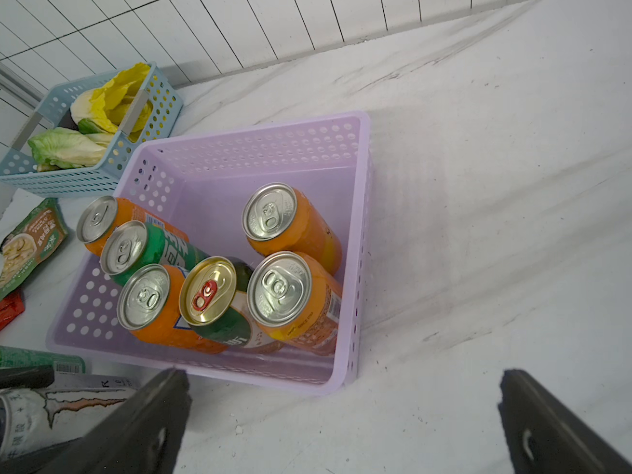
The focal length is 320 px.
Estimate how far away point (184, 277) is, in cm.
29.7
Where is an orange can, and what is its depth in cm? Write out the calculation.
Pixel: (293, 291)
Opposite edges: (250, 282), (339, 314)
Apparent span = sqrt((339 - 250)**2 + (314 - 282)**2) = 95 px
Physical span ~ 7.6 cm
Depth = focal length * physical span / apparent span = 320 * 7.6 / 95 = 25.6 cm
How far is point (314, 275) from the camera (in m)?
0.246
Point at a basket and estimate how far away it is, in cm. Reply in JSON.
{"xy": [194, 179], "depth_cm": 50.4}
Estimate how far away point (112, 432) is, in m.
0.070
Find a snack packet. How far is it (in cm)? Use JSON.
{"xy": [39, 233], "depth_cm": 55.2}
